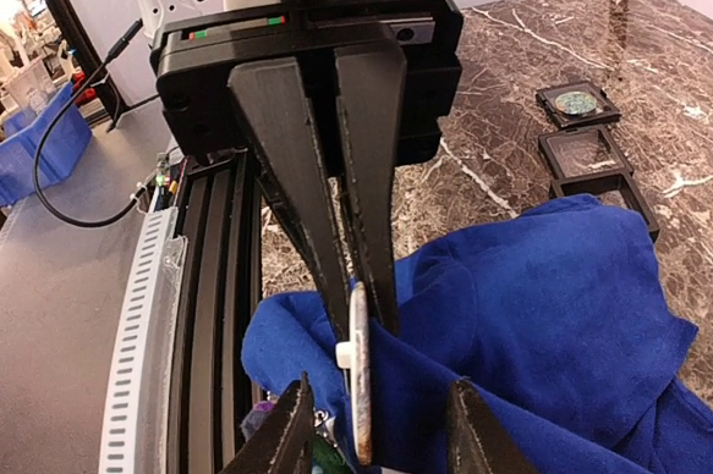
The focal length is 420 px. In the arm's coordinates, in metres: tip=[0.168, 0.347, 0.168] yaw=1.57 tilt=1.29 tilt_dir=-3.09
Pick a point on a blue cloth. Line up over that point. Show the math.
Blue cloth: pixel (602, 402)
Where the gripper would land: (381, 398)
Error right in the image ≈ 0.093 m
Error up in the image ≈ 0.020 m
Image right, in the arm's axes = (cos(yaw), sin(yaw)) = (cos(1.57), sin(1.57)) = (0.001, 1.000)
Image up, in the arm's axes = (-sin(yaw), cos(yaw)) = (-1.000, 0.001)
Move = error right * image right + error up * image up = 0.093 * (0.001, 1.000) + 0.020 * (-1.000, 0.001) = (-0.020, 0.093) m
Target = tip + move = (0.168, 0.347) + (-0.020, 0.093) = (0.148, 0.440) m
Distance to move = sqrt((-0.020)^2 + 0.093^2) = 0.095 m
Lined up before moving (within 0.02 m)? 0.095 >= 0.02, so no
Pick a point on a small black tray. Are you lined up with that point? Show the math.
Small black tray: pixel (607, 113)
Where the gripper would land: (381, 398)
Error right in the image ≈ 0.205 m
Error up in the image ≈ 0.290 m
Image right, in the arm's axes = (cos(yaw), sin(yaw)) = (cos(1.57), sin(1.57)) = (0.001, 1.000)
Image up, in the arm's axes = (-sin(yaw), cos(yaw)) = (-1.000, 0.001)
Move = error right * image right + error up * image up = 0.205 * (0.001, 1.000) + 0.290 * (-1.000, 0.001) = (-0.290, 0.205) m
Target = tip + move = (0.168, 0.347) + (-0.290, 0.205) = (-0.122, 0.552) m
Distance to move = sqrt((-0.290)^2 + 0.205^2) = 0.355 m
Lined up (within 0.02 m)? 0.355 >= 0.02, so no
